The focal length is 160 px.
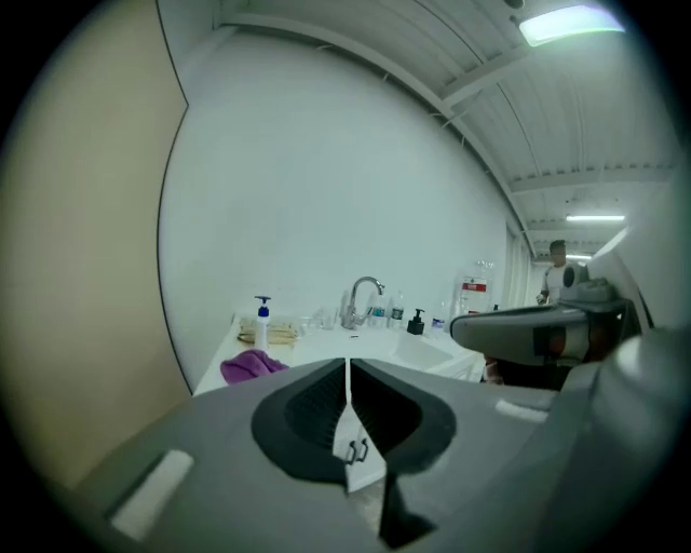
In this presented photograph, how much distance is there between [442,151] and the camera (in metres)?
1.209

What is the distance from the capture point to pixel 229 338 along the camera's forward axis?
424mm

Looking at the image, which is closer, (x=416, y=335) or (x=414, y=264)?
(x=416, y=335)

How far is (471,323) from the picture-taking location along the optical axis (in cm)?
10.8

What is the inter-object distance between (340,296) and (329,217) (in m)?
0.395

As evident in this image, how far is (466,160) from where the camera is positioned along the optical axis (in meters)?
1.479

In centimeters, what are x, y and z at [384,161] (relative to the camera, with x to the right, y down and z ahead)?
(23.5, -74.2, 89.7)

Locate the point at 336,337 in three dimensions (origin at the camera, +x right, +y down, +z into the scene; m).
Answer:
(-0.051, 0.261, 0.680)

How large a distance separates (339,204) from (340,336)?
633mm

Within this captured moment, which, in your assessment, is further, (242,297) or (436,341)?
(436,341)

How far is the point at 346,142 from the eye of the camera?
0.765 meters

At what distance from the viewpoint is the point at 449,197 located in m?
1.257

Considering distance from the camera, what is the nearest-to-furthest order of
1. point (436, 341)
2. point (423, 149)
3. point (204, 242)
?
1. point (204, 242)
2. point (436, 341)
3. point (423, 149)

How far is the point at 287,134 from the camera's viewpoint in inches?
24.38

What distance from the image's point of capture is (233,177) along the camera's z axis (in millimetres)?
542

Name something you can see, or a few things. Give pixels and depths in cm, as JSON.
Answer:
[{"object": "cloth", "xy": [254, 366], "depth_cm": 29.2}]

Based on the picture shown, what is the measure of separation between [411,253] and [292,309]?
814 millimetres

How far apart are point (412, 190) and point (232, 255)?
114.9cm
